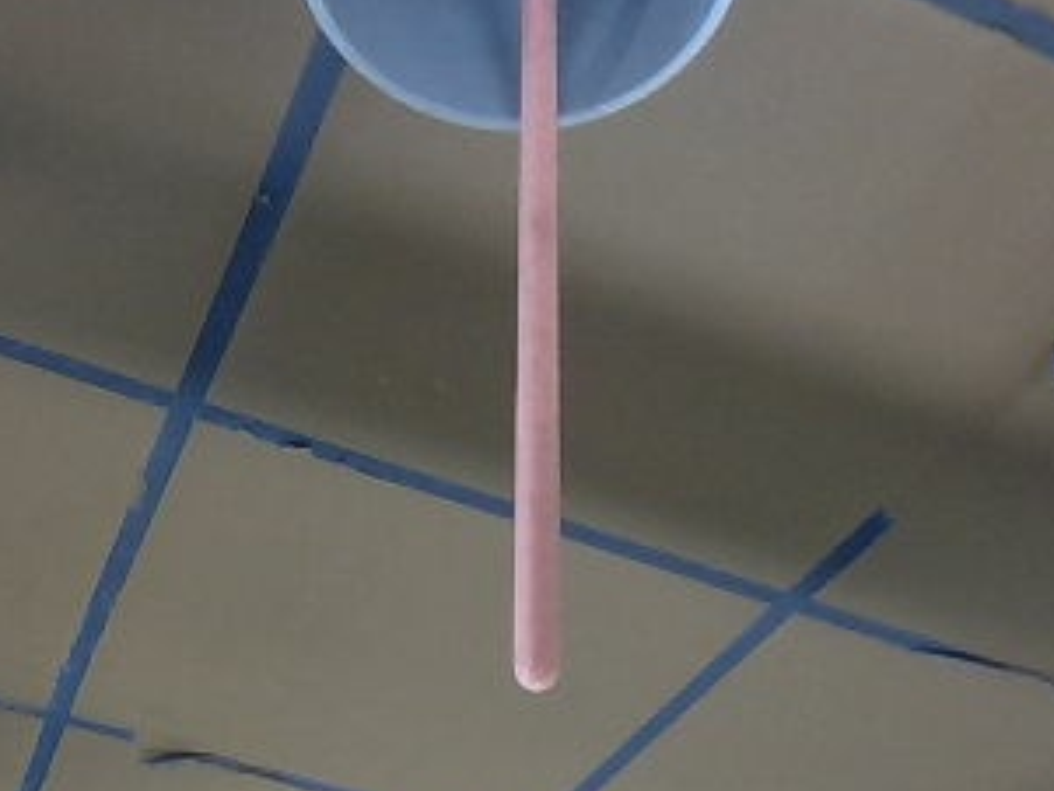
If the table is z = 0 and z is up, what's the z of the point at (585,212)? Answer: About 0.0 cm
